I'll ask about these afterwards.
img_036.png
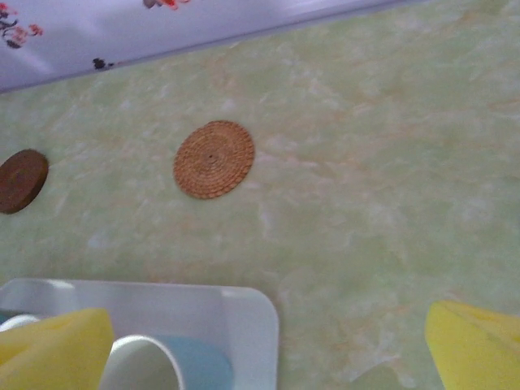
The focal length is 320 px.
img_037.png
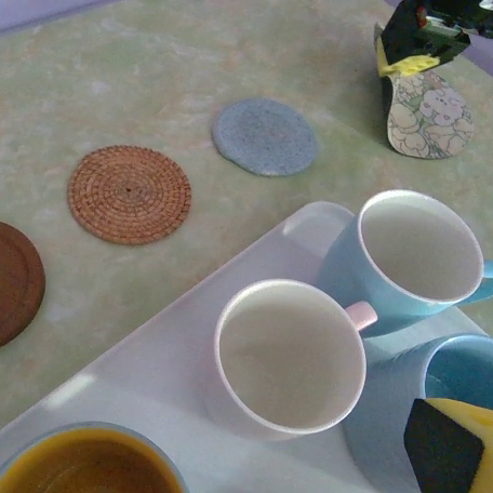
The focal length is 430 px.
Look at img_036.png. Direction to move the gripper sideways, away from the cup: right.
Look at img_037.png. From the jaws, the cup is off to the left as seen in the photo.
